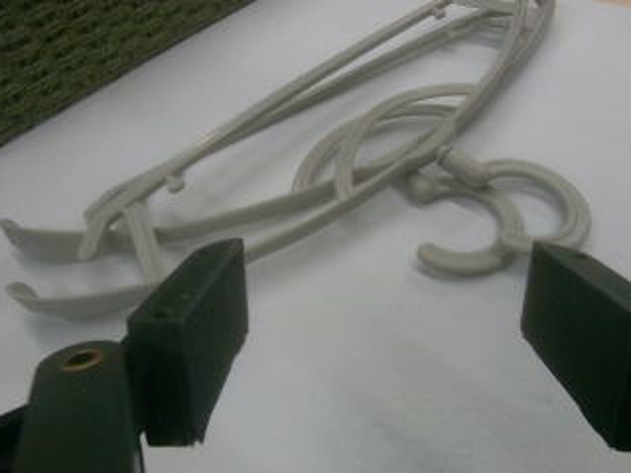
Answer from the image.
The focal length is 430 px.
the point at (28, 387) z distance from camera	209 mm.
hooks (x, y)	(503, 209)
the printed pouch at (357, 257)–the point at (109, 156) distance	No printed pouch in view.
